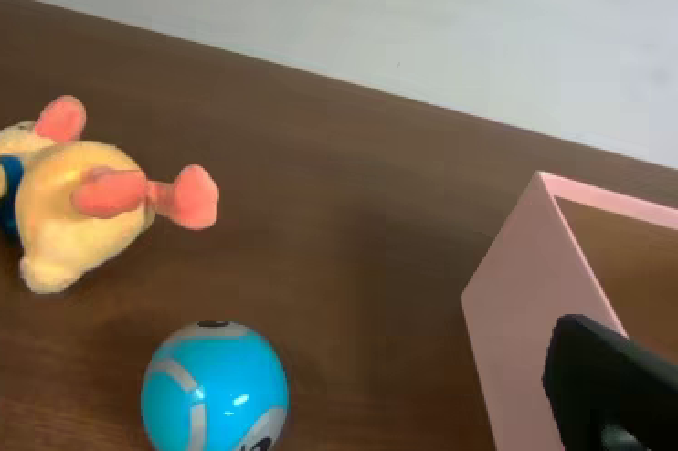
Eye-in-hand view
If I'm the end effector, what's the offset to the blue ball near [214, 382] from my fingertips? -> 0.8 inches left; 4.0 inches down; 3.3 inches forward
How far is the yellow plush toy near [68, 192] displaced sideways from the gripper fingers? -> 3.7 inches left
find the forward offset of the yellow plush toy near [68, 192] from the fingertips along the gripper's axis -> 6.6 inches
